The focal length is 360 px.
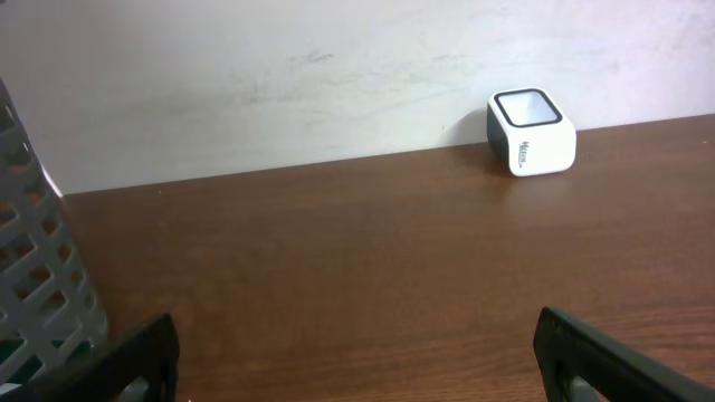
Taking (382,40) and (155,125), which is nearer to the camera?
(382,40)

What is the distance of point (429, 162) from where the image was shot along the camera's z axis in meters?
0.578

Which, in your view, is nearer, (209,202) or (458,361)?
(458,361)

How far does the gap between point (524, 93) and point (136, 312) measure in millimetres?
569

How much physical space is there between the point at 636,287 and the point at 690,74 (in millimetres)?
476

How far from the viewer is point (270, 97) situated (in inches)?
22.95

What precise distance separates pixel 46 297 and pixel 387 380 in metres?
0.235

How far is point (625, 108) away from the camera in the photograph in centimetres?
59.5

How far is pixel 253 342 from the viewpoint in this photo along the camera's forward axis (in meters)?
0.312

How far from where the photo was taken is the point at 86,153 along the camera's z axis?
631mm

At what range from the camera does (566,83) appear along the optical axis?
1.881 ft

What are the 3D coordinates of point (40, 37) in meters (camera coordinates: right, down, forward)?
(-0.475, -0.246, 0.538)

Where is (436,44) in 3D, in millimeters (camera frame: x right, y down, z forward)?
(117, -237, 544)

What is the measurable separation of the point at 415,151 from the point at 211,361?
1.464ft

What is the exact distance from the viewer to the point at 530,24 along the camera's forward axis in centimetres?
53.0

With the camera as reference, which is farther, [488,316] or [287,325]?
[287,325]

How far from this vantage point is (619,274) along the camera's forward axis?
0.324m
